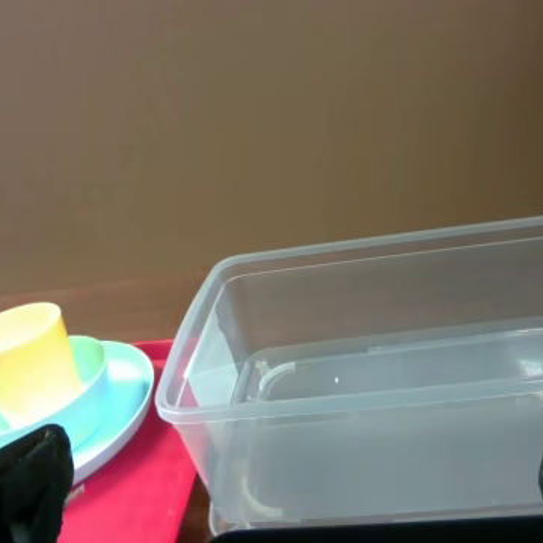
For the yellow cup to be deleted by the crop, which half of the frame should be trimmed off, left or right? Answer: Left
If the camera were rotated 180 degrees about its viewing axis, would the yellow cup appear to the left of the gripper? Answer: No
